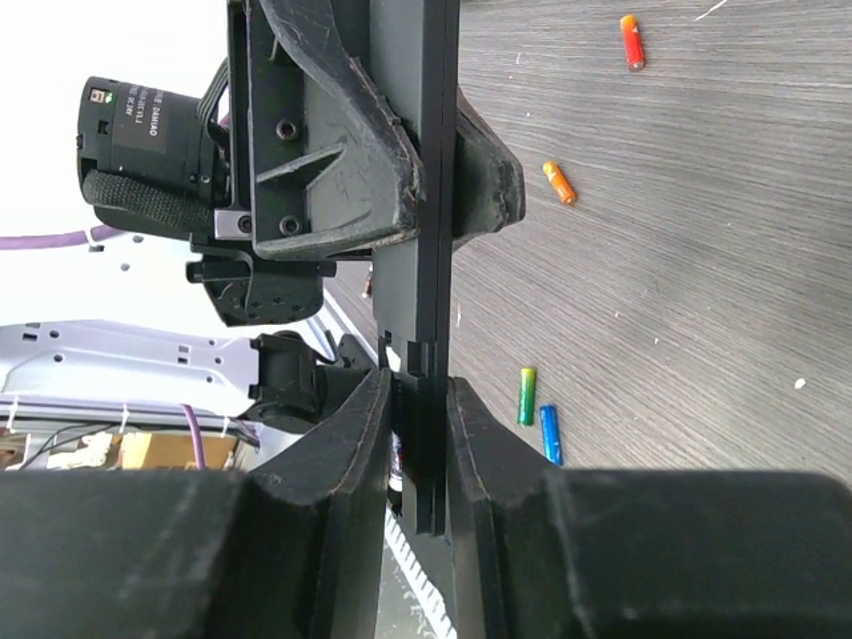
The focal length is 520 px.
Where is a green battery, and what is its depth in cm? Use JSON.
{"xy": [527, 373], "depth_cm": 39.1}
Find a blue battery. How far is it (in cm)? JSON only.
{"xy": [549, 418], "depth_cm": 36.6}
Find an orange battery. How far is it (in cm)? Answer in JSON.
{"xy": [554, 173], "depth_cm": 40.2}
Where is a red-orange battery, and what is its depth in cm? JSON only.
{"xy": [631, 39], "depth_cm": 36.3}
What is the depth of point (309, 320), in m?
0.741
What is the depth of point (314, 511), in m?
0.055
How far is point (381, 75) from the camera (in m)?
0.124
